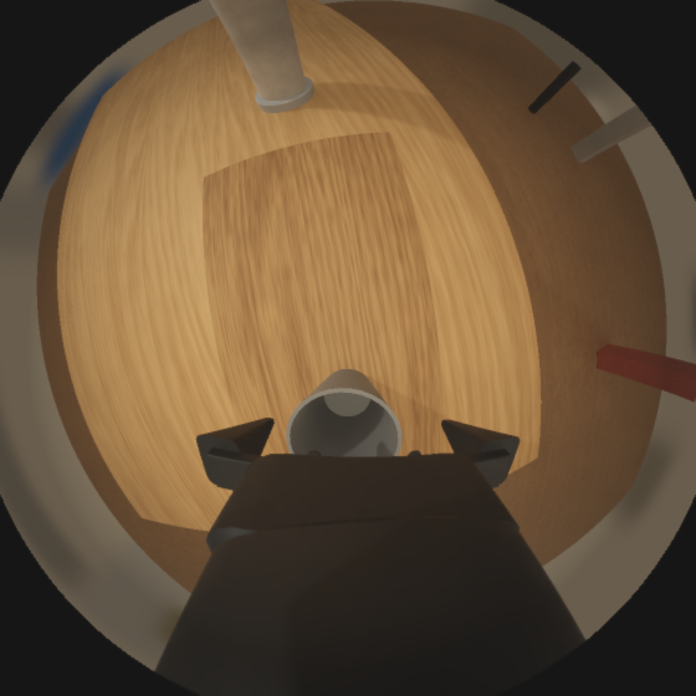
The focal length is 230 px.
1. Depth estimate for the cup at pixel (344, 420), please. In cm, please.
25.7 cm
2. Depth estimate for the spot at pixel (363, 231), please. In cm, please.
23.8 cm
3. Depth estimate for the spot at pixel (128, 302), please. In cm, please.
25.6 cm
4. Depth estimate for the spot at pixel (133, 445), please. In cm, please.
29.8 cm
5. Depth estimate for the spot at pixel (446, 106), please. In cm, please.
89.2 cm
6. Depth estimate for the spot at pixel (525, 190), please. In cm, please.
97.7 cm
